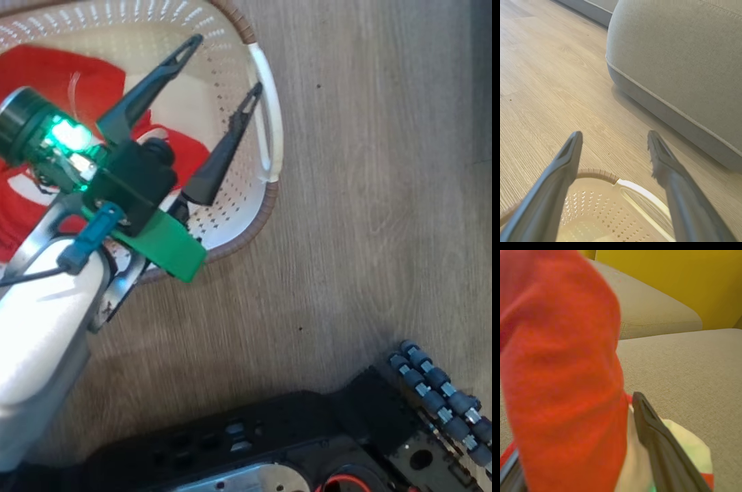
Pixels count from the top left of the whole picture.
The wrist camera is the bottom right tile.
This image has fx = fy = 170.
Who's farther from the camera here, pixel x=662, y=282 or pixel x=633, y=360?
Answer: pixel x=662, y=282
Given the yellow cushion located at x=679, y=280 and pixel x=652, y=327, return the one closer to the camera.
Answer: pixel x=652, y=327
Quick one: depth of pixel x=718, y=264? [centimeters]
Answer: 85.4 cm
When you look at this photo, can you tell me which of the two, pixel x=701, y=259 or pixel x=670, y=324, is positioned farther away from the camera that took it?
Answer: pixel x=701, y=259
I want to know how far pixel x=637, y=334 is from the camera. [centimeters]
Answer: 55.7 cm
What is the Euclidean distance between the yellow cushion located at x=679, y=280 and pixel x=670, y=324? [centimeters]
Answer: 49.5 cm
